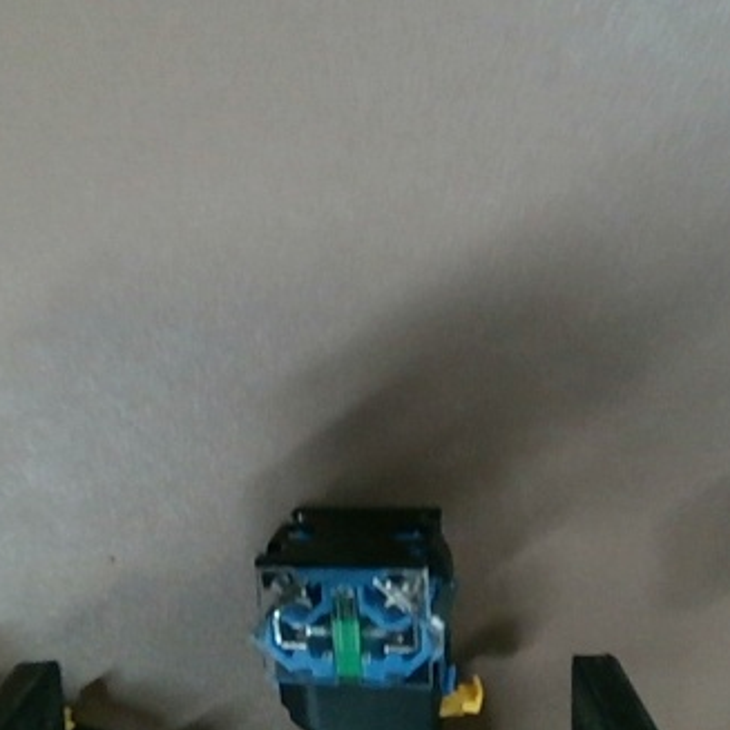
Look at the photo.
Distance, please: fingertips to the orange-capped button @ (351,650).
10 mm

